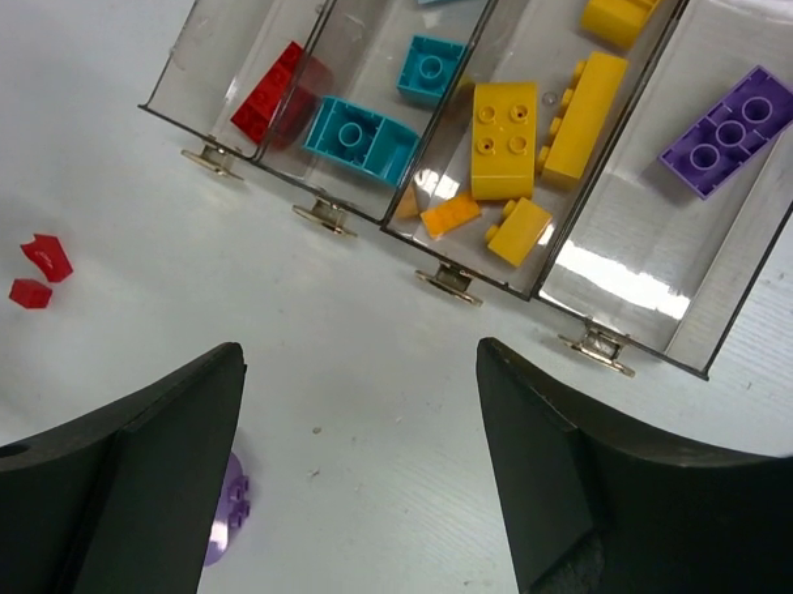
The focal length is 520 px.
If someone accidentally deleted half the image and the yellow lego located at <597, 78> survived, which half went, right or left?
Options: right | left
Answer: left
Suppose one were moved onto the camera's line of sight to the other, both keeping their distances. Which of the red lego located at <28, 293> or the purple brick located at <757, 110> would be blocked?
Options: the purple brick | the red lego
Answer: the red lego
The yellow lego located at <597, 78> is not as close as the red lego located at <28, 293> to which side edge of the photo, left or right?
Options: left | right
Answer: left
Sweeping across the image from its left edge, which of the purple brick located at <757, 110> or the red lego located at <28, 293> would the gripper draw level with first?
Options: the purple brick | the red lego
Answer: the red lego
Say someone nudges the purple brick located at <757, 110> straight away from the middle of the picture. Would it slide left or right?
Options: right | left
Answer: right
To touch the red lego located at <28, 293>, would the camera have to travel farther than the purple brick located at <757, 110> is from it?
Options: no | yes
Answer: yes
